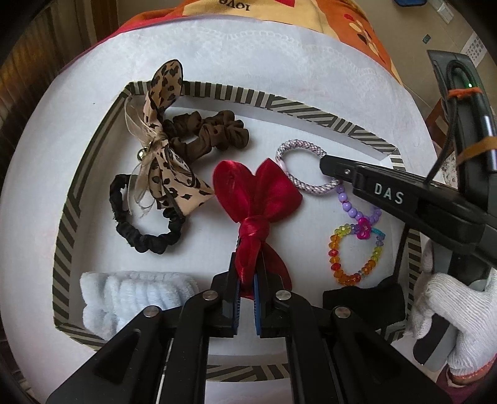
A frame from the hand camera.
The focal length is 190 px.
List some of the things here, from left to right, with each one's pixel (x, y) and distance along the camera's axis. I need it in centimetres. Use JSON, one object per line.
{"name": "black scrunchie", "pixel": [157, 245], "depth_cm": 11.9}
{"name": "leopard print bow scrunchie", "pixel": [167, 174], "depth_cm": 11.7}
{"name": "brown satin scrunchie", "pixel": [221, 131], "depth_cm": 14.2}
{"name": "braided hair tie", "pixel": [288, 145], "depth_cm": 17.9}

